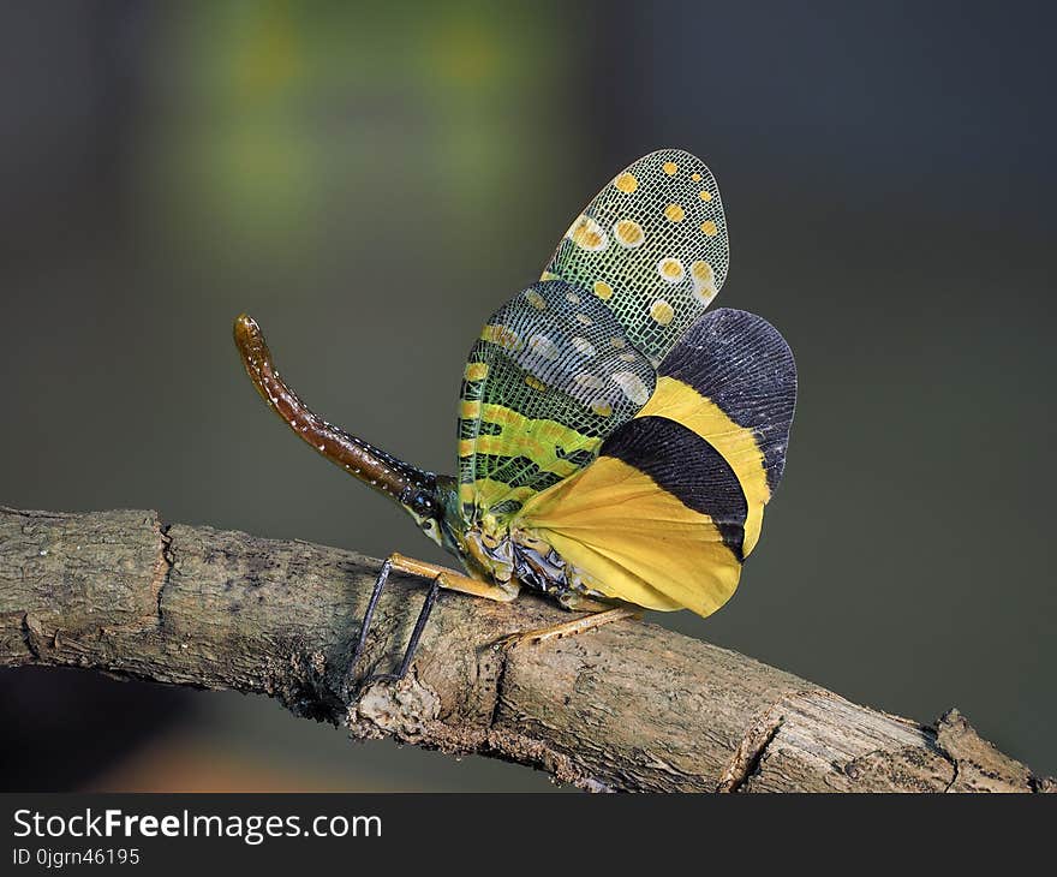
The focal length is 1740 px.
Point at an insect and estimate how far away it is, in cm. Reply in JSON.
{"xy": [595, 423], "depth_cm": 13.7}
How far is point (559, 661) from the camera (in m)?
0.138
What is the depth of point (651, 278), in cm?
14.4
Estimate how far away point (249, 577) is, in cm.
14.4
